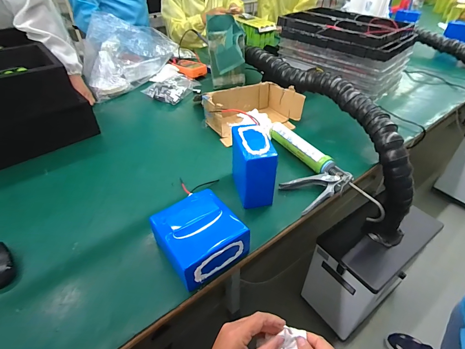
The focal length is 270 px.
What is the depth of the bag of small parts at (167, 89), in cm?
117.6
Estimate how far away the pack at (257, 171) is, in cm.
66.0
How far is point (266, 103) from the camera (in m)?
0.898
